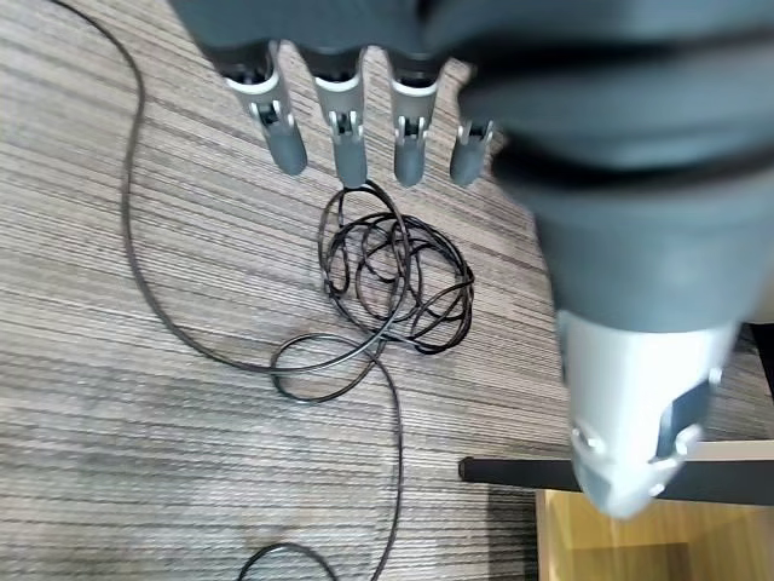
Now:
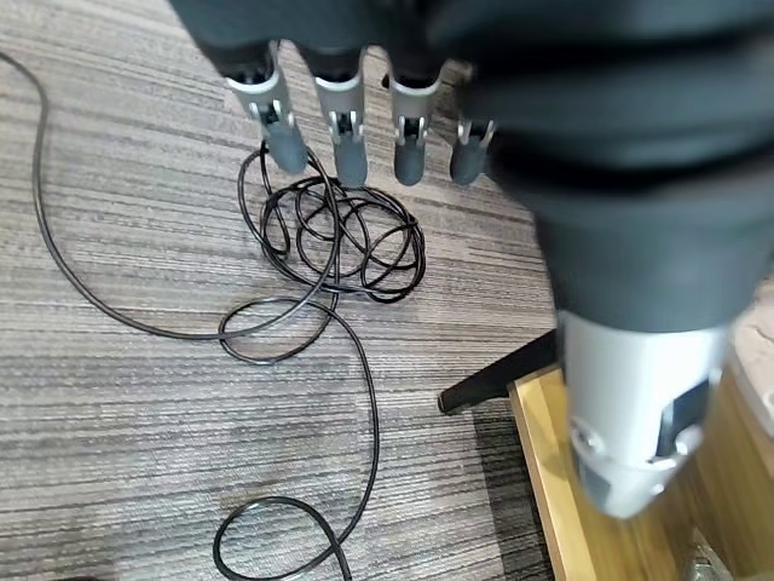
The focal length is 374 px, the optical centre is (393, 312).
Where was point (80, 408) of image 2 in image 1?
[133, 426]
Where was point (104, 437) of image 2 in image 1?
[151, 459]
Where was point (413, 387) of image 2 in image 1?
[437, 448]
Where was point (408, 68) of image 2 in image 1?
on the gripper
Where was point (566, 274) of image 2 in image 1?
on the gripper
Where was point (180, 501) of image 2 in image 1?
[210, 534]
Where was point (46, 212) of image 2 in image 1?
[129, 214]
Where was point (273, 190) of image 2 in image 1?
[345, 221]
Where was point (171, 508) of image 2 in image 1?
[200, 540]
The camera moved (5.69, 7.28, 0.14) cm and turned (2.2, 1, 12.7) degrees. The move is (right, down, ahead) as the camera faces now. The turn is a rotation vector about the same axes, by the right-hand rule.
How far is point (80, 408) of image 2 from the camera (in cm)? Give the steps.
Match in image 1: (133, 426)
Lens distortion: small
Without the rotation = (133, 426) rotated by (-2.2, -1, -12.7) degrees = (153, 500)
Shift in y = 500 - 408 = 92 px
Pixels from centre = 500 - 312 = 188 px
Depth = (focal length * move down - pixels from centre * move ahead) / shift = (374 * 7.28 - 188 * 0.14) / 92 = (2722.72 - 26.32) / 92 = 2696.4 / 92 = 29.3 cm
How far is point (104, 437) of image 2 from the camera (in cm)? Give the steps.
Match in image 1: (151, 459)
Lens distortion: small
Without the rotation = (151, 459) rotated by (-2.2, -1, -12.7) degrees = (178, 530)
Shift in y = 530 - 437 = 93 px
Pixels from centre = 530 - 312 = 218 px
Depth = (focal length * move down - pixels from centre * move ahead) / shift = (374 * 7.28 - 218 * 0.14) / 93 = (2722.72 - 30.52) / 93 = 2692.2 / 93 = 28.9 cm
